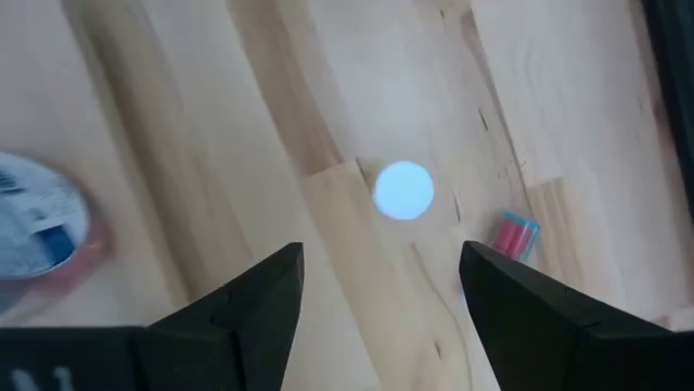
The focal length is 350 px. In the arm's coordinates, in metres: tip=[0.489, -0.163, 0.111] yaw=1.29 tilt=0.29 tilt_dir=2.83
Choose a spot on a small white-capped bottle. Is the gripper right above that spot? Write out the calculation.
Small white-capped bottle: pixel (405, 190)
Going straight down, the gripper lands at: (366, 214)
Offset right in the picture ≈ 0.013 m
Offset up in the picture ≈ 0.018 m
Picture right, in the arm's axes = (cos(yaw), sin(yaw)) = (cos(1.29), sin(1.29)) = (0.277, 0.961)
Picture up, in the arm's axes = (-sin(yaw), cos(yaw)) = (-0.961, 0.277)
Move = offset right · picture right + offset up · picture up = 0.013 · (0.277, 0.961) + 0.018 · (-0.961, 0.277) = (-0.014, 0.017) m
Goal = tip + move = (0.489, -0.163) + (-0.014, 0.017) = (0.475, -0.146) m
Length of the move = √((-0.014)² + 0.017²) = 0.022 m
Lined up (within 0.02 m)? 0.022 ≥ 0.02, so no
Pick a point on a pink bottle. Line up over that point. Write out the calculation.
Pink bottle: pixel (516, 235)
Going straight down, the gripper lands at: (366, 214)
Offset right in the picture ≈ 0.091 m
Offset up in the picture ≈ -0.011 m
Picture right, in the arm's axes = (cos(yaw), sin(yaw)) = (cos(1.29), sin(1.29)) = (0.277, 0.961)
Picture up, in the arm's axes = (-sin(yaw), cos(yaw)) = (-0.961, 0.277)
Move = offset right · picture right + offset up · picture up = 0.091 · (0.277, 0.961) + (-0.011) · (-0.961, 0.277) = (0.036, 0.084) m
Goal = tip + move = (0.489, -0.163) + (0.036, 0.084) = (0.525, -0.079) m
Length of the move = √(0.036² + 0.084²) = 0.091 m
Lined up already (within 0.02 m)? 0.091 ≥ 0.02, so no
